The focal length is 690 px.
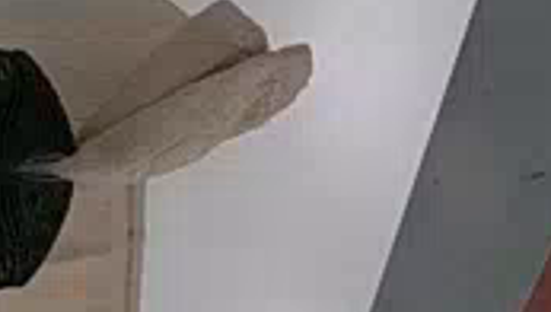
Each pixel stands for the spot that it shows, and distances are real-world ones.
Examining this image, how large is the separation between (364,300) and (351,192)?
17.3 centimetres

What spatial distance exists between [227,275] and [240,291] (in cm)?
3.1

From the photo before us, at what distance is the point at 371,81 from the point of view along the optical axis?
1.743 ft

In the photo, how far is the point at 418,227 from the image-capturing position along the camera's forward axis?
2.25 m

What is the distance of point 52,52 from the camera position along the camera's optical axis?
1.307 ft

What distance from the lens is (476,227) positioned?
2.41 metres

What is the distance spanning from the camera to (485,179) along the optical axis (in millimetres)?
2243

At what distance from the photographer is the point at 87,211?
492 millimetres

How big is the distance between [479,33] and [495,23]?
0.05m

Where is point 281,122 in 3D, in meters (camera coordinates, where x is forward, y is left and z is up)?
(0.522, -0.005, 0.025)

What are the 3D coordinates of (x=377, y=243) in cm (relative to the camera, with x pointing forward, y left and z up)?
(67.1, -10.0, -8.6)

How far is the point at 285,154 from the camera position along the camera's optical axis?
1.786ft

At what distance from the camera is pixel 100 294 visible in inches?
21.55

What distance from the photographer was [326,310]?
710 millimetres

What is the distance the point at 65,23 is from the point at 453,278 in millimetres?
2383

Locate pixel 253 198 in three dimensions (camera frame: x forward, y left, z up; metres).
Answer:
(0.563, 0.017, -0.035)
